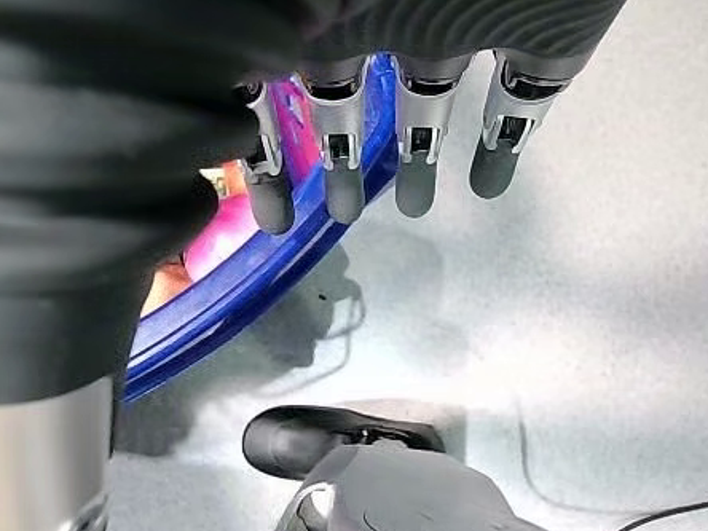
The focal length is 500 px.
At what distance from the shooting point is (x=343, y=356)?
549mm

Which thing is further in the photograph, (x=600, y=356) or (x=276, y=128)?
(x=600, y=356)

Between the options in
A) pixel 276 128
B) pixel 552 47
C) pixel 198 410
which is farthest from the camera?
pixel 198 410

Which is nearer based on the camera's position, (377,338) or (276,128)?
(276,128)

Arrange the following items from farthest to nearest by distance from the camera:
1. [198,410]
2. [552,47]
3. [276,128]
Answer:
[198,410] > [276,128] > [552,47]

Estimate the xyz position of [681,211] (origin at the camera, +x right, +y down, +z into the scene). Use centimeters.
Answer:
(39.0, -6.4, 59.9)

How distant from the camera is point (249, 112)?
0.063 metres

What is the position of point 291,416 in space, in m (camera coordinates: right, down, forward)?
(-0.065, 0.155, 0.503)

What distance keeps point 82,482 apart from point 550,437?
559 mm

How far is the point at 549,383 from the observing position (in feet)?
1.799

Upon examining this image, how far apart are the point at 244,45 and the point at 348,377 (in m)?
0.512

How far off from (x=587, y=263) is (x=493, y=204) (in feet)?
0.426

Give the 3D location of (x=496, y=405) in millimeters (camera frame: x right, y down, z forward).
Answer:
(159, 157, 542)

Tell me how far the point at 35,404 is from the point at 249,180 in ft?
0.342

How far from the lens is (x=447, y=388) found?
21.44 inches

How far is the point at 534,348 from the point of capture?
55.6 centimetres

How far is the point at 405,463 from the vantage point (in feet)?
0.708

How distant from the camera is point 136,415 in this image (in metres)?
0.531

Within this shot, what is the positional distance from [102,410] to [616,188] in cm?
64.7

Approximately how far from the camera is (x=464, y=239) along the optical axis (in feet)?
1.900

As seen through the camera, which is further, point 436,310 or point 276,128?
point 436,310

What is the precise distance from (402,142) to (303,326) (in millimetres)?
410

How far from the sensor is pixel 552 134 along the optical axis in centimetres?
61.3
